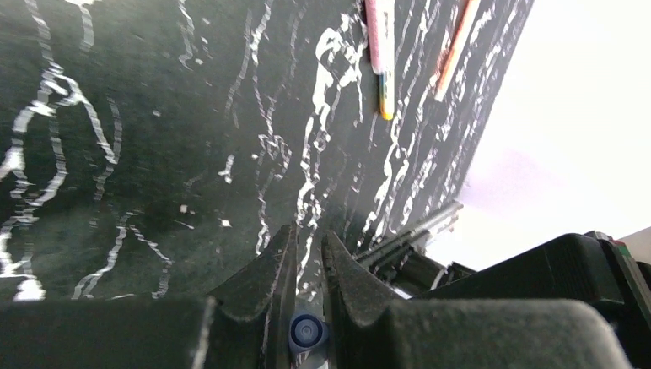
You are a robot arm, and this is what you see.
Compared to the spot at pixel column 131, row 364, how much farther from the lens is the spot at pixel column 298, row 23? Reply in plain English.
The distance from the camera to the spot at pixel column 298, row 23 minus the distance to the spot at pixel column 131, row 364 comes out to 168 mm.

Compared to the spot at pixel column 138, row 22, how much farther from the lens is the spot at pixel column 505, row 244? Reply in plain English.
The distance from the camera to the spot at pixel column 505, row 244 minus the distance to the spot at pixel column 138, row 22 comes out to 596 mm.

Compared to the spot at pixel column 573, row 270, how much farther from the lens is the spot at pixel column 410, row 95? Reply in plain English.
The distance from the camera to the spot at pixel column 410, row 95 minus the distance to the spot at pixel column 573, row 270 comes out to 243 mm.

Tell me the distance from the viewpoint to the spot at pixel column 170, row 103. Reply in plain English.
In this image, the depth of the spot at pixel column 170, row 103 is roughly 154 mm.

